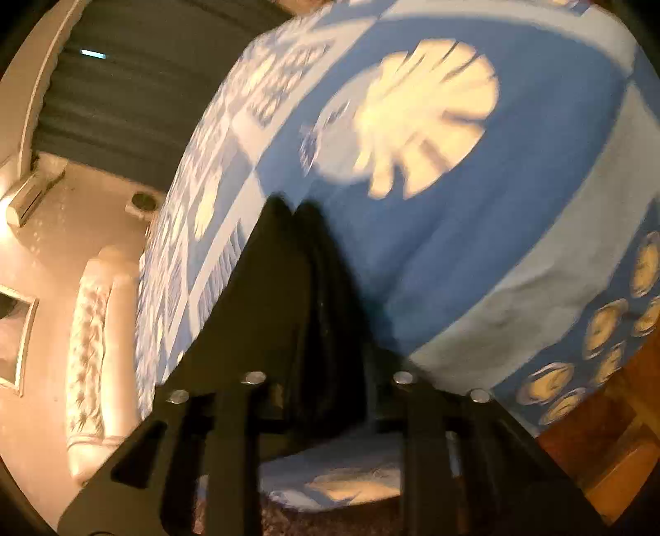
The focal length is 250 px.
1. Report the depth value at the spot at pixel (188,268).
15.0 in.
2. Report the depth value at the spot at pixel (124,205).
83.4 in.
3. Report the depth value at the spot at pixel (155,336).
23.5 in.
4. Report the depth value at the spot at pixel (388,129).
5.4 in.
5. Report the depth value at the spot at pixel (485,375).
3.1 in.
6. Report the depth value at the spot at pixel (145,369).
29.8 in.
